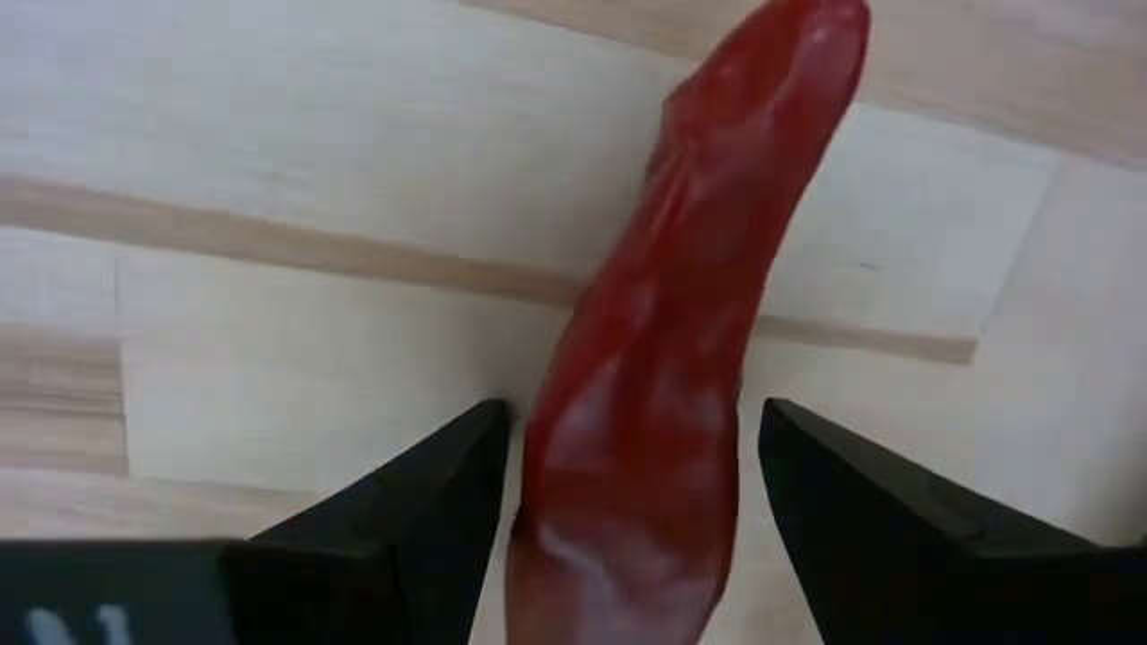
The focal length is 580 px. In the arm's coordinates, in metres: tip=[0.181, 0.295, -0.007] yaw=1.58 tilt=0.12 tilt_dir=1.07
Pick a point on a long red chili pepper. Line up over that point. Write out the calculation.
Long red chili pepper: pixel (690, 359)
Going straight down, the gripper lands at: (630, 423)
Offset right in the picture ≈ 0.005 m
Offset up in the picture ≈ 0.023 m
Picture right, in the arm's axes = (cos(yaw), sin(yaw)) = (cos(1.58), sin(1.58)) = (-0.009, 1.000)
Picture up, in the arm's axes = (-sin(yaw), cos(yaw)) = (-1.000, -0.009)
Move = offset right * picture right + offset up * picture up = 0.005 * (-0.009, 1.000) + 0.023 * (-1.000, -0.009) = (-0.023, 0.005) m
Target = tip + move = (0.181, 0.295) + (-0.023, 0.005) = (0.158, 0.300) m
Length of the move = sqrt((-0.023)^2 + 0.005^2) = 0.024 m
Lined up to begin with (within 0.02 m)? 0.024 >= 0.02, so no
